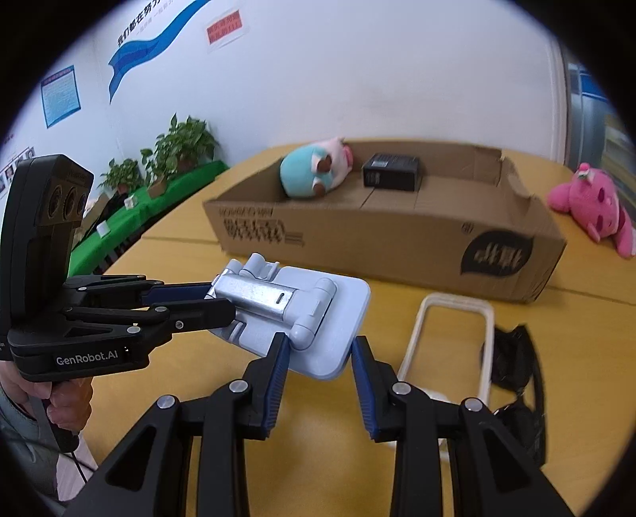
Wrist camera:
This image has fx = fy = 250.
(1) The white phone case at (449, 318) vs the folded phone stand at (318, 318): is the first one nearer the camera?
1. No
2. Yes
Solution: 1
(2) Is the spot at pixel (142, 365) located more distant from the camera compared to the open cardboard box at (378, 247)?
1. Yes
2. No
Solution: 2
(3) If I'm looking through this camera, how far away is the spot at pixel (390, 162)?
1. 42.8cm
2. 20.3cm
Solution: 1
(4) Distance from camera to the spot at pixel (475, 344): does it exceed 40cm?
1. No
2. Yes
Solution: 1
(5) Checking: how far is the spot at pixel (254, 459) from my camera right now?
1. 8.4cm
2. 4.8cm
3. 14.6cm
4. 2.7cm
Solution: 3
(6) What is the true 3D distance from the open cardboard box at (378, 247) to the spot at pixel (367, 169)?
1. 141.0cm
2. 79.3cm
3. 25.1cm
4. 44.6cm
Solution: 3
